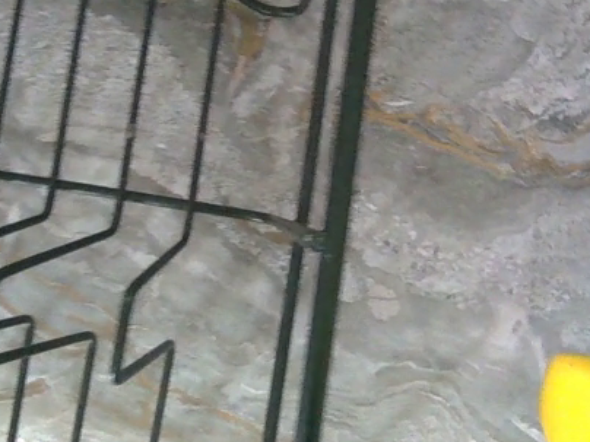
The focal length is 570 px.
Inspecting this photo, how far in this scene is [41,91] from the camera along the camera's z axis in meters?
0.225

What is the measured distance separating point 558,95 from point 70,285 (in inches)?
8.03

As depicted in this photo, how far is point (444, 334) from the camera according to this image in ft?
0.732

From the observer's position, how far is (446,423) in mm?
224

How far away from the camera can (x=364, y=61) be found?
10.9 cm

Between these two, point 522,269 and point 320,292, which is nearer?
point 320,292

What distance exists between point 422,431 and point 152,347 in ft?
0.354

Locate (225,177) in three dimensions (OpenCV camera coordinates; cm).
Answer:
(-2.8, -1.7, 22.4)

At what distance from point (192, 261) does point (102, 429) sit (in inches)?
2.98

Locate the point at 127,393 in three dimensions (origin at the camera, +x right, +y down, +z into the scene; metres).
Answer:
(-0.066, 0.068, 0.228)

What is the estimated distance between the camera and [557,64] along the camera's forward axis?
0.718 feet

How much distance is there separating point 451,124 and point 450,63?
2.4 cm

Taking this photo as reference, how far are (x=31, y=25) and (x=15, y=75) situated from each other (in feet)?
0.072

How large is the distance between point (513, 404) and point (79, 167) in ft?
0.626

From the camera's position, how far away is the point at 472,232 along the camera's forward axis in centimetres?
22.2

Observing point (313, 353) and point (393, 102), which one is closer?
point (313, 353)

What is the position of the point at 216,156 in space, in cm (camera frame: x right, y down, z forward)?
(-3.1, -2.6, 22.4)

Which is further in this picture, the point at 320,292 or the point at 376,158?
the point at 376,158

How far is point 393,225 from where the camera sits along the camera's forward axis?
22.2cm

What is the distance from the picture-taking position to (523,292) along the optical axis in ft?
0.727

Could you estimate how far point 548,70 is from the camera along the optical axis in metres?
0.219
